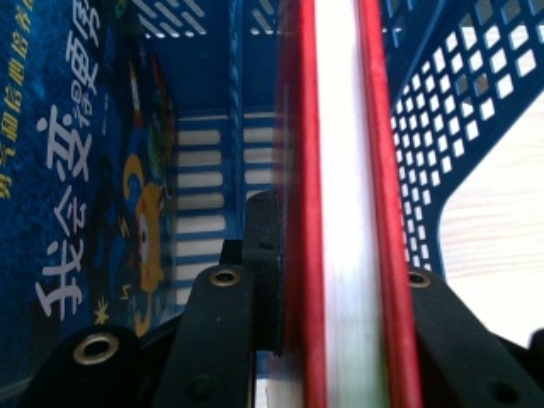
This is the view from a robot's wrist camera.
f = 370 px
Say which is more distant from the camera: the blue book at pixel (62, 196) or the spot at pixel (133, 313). The spot at pixel (133, 313)
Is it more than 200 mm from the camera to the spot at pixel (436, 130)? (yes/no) Yes
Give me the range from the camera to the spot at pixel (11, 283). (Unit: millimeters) About 109 mm
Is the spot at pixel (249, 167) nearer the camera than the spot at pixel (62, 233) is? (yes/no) No
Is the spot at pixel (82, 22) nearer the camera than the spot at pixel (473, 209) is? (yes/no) Yes
